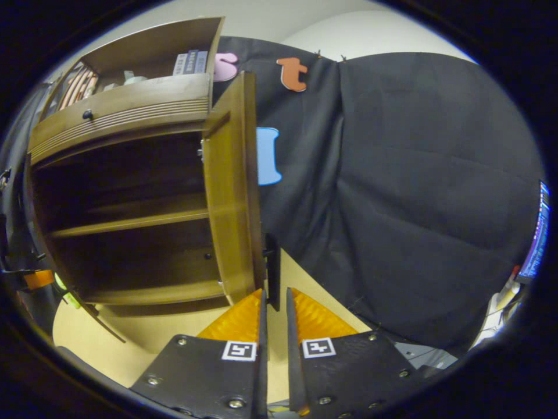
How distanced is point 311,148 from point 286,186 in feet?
0.846

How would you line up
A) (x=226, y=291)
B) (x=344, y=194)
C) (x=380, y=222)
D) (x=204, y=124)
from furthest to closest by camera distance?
(x=344, y=194) > (x=380, y=222) > (x=226, y=291) > (x=204, y=124)

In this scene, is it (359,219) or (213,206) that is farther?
(359,219)

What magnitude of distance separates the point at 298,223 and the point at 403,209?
1.752 ft

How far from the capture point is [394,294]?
67.2 cm

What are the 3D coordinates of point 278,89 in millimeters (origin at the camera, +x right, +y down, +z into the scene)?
(7, -695, 766)

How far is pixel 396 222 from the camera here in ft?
2.242

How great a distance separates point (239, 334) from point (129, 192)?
0.643m

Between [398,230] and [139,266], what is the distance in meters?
1.046

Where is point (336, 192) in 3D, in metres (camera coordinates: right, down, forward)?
(0.325, -0.106, 1.005)

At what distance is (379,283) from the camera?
0.754 m

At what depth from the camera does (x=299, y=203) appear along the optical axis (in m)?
0.945

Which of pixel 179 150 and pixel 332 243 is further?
pixel 332 243

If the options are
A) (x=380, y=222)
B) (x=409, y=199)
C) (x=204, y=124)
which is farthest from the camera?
(x=380, y=222)

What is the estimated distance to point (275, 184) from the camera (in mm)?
871

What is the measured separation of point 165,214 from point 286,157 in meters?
0.649

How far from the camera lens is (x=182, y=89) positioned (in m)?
0.263

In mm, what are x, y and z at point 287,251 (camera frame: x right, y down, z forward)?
(47, 260, 988)

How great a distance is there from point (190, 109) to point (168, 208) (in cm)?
28.3

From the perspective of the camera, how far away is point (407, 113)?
0.546 m

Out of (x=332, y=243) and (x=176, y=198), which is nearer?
(x=176, y=198)

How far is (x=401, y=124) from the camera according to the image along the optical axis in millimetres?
590

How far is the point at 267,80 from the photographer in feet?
2.397
